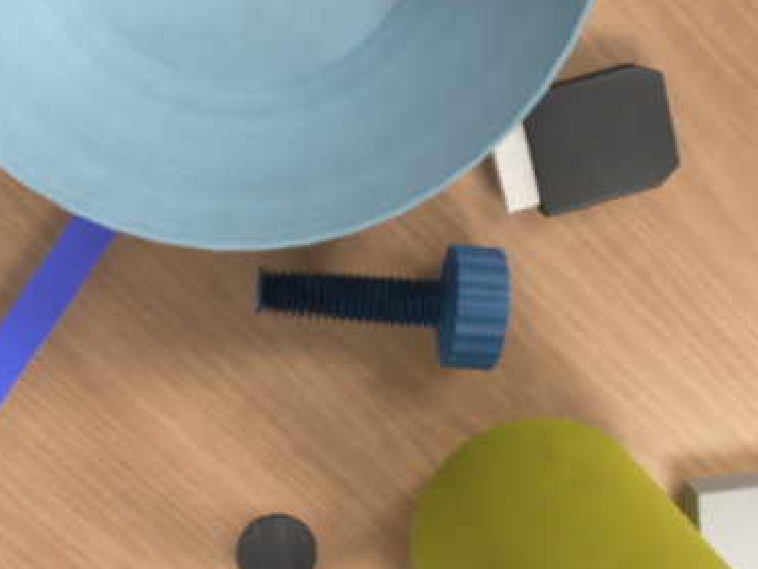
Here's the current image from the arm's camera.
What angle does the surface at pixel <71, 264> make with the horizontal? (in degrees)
0

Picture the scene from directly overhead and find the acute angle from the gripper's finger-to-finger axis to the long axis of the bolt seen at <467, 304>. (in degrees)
6

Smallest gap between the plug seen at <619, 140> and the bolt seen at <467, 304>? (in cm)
0.9

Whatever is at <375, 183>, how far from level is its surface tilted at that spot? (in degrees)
63

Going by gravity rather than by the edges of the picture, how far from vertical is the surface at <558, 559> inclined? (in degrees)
0

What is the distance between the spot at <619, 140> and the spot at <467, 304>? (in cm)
5.5

